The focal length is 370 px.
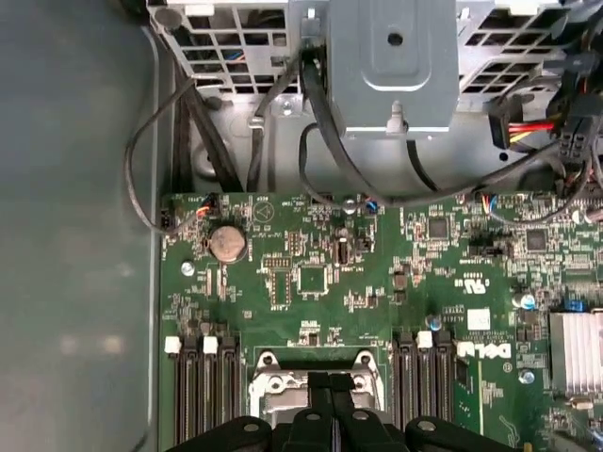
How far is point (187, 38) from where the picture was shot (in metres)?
0.169

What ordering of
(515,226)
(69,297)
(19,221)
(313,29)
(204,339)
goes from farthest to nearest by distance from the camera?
1. (515,226)
2. (204,339)
3. (313,29)
4. (69,297)
5. (19,221)

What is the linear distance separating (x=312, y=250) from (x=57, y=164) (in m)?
0.132

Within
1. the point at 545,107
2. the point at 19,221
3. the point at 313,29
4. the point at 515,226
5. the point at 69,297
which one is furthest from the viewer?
the point at 545,107

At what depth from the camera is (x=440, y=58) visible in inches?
5.52

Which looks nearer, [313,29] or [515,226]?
[313,29]

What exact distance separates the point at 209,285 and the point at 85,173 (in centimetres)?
9.4

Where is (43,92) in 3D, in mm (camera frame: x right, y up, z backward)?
(-85, 46, -122)

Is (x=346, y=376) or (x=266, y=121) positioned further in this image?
(x=266, y=121)

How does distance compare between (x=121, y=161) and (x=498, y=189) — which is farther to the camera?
(x=498, y=189)

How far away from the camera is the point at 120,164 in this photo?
0.175 metres

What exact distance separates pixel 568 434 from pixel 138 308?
0.816ft

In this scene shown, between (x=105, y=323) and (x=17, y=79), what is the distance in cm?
9.9

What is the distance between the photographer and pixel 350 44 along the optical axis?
140 millimetres

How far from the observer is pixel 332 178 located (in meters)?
0.234

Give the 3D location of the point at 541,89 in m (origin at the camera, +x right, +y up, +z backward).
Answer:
(0.146, 0.086, -0.224)

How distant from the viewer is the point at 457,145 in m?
0.235

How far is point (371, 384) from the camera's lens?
20.8 cm

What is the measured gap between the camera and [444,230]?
21.7 cm

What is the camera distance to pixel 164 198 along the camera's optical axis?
8.61 inches

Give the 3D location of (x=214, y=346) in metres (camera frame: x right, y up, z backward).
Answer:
(-0.046, -0.061, -0.196)

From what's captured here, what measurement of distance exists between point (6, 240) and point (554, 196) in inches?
10.33

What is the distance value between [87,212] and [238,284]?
92mm
